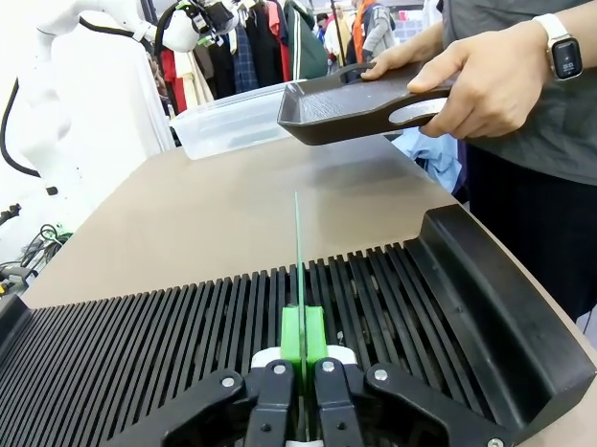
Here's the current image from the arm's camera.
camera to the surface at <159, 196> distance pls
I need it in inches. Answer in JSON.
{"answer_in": 23.2}
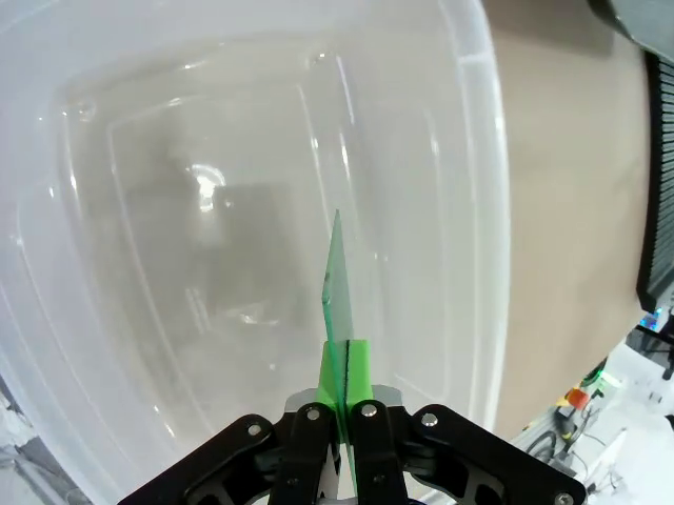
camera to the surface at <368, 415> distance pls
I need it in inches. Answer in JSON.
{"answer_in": 4.3}
